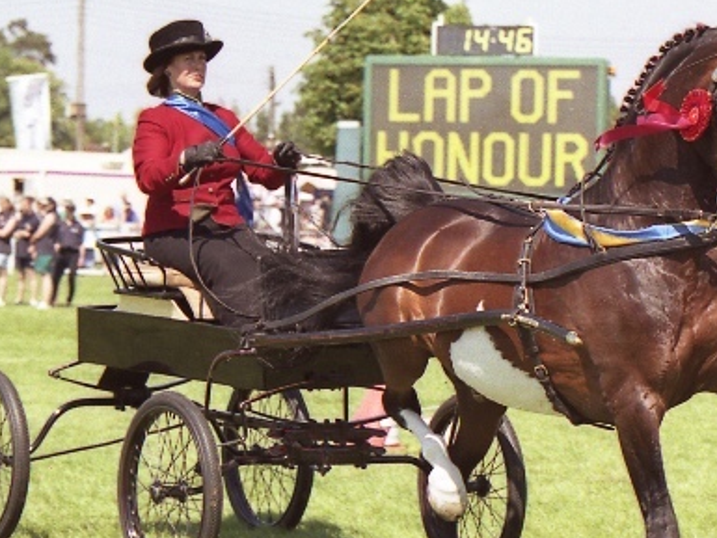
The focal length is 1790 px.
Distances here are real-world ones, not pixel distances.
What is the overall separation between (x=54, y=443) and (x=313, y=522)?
3528mm

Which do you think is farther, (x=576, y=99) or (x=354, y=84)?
(x=354, y=84)

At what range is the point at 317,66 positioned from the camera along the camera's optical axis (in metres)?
66.5

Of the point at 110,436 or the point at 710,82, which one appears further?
the point at 110,436

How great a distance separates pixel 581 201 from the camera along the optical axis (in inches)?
286

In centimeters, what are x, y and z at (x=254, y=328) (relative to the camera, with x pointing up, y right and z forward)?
(-28, -49, 837)

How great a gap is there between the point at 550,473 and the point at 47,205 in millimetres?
18011

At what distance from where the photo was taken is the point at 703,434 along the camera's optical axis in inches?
558

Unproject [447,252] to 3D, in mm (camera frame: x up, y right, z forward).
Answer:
(74, 396, 7915)

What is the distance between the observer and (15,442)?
8884 mm

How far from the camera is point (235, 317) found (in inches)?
339

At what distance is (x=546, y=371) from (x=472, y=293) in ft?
2.00

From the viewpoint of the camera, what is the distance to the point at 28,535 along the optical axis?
31.1ft

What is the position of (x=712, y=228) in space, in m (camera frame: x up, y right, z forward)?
(0.16, 1.34, 6.71)

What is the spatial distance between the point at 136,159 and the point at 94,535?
2133mm

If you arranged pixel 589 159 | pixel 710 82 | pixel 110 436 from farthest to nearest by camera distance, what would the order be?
pixel 589 159, pixel 110 436, pixel 710 82

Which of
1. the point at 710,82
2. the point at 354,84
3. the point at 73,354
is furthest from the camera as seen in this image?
the point at 354,84

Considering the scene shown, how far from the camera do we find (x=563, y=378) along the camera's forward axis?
7183 mm

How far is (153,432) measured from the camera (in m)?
8.50

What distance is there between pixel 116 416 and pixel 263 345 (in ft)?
23.2

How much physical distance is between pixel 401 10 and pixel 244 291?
56582mm

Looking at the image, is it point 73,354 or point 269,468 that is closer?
point 269,468

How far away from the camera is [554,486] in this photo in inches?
451
